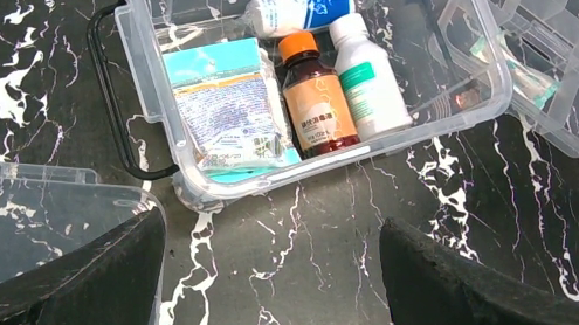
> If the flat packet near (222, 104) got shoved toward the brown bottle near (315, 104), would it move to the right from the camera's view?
yes
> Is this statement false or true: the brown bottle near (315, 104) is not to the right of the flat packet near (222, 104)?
false
